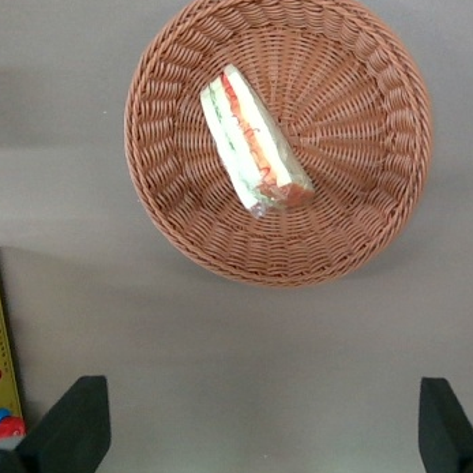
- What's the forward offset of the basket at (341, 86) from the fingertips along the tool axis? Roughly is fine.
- 39 centimetres
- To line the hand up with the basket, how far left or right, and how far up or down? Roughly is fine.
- 5 centimetres right and 12 centimetres up
